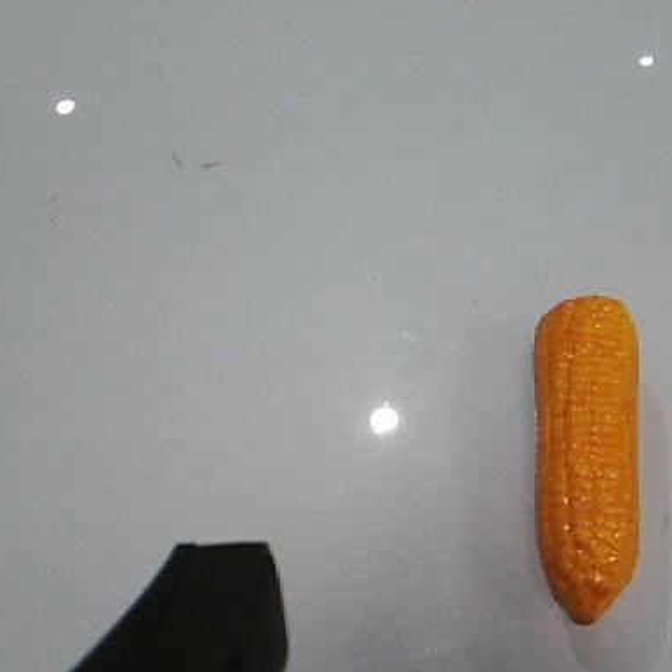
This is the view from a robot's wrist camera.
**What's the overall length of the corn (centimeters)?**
13.0 cm

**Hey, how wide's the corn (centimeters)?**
3.6 cm

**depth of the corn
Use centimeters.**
34.0 cm

